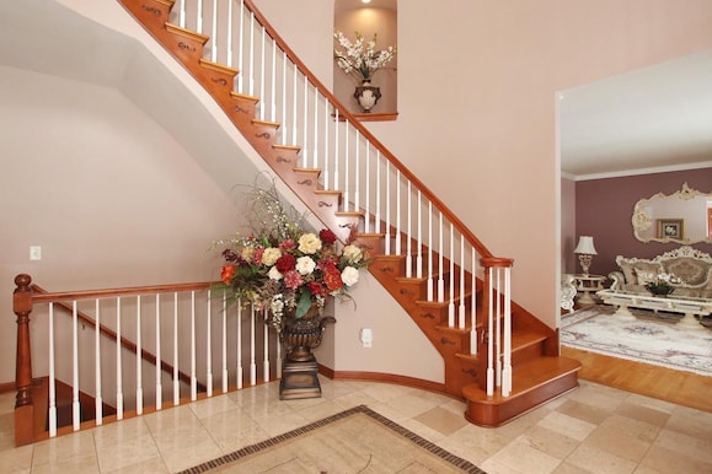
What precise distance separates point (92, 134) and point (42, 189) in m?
0.61

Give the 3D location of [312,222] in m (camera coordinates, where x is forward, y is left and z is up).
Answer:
(3.08, 0.36, 0.12)

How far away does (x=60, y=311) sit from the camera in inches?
121

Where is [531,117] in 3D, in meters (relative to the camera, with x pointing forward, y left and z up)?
(3.37, -1.62, 1.11)

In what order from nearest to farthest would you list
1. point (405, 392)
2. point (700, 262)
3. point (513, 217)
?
1. point (405, 392)
2. point (513, 217)
3. point (700, 262)

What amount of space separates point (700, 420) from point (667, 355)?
1625 millimetres

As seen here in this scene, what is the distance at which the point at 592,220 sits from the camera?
7.22 m

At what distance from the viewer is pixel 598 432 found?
234 centimetres

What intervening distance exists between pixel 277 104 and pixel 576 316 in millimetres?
5230

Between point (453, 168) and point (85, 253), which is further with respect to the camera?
point (453, 168)

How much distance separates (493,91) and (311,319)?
2.79 m

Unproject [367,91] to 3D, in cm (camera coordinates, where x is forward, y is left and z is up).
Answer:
(435, -13, 175)

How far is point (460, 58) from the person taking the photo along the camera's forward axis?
3.79 metres

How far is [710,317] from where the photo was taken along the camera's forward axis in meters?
5.69

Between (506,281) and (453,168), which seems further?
(453,168)

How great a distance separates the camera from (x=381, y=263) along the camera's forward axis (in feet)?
9.92

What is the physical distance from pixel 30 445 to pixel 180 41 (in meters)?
2.73

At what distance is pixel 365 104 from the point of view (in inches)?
172

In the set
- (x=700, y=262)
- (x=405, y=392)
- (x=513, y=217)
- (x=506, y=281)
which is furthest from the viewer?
(x=700, y=262)

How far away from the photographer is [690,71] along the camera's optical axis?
2878 millimetres

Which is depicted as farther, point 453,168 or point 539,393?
point 453,168

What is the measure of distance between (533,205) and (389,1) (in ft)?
10.5

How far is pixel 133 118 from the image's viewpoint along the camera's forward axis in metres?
3.38
